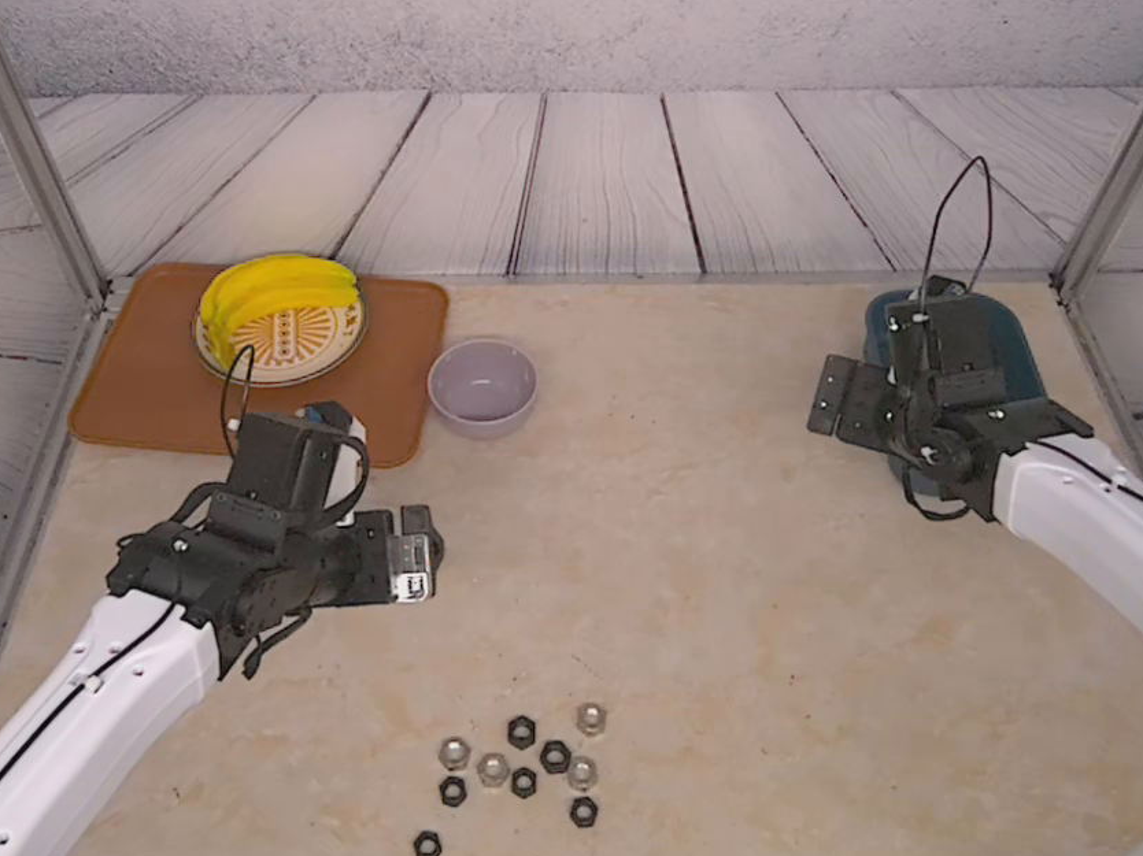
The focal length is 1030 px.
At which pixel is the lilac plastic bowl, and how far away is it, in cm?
(478, 388), 109.0 cm
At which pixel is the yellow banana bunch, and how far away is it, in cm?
(236, 292), 115.1 cm
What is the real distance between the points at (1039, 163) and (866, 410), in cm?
51.4
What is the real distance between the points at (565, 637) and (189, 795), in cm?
34.1
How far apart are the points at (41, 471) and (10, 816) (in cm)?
73.8
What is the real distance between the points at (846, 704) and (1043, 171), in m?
0.646
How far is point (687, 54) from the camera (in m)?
1.042
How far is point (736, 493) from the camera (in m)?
1.047
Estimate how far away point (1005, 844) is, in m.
0.831
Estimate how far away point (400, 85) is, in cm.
106.8
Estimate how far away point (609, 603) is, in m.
0.974
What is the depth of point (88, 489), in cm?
106.2
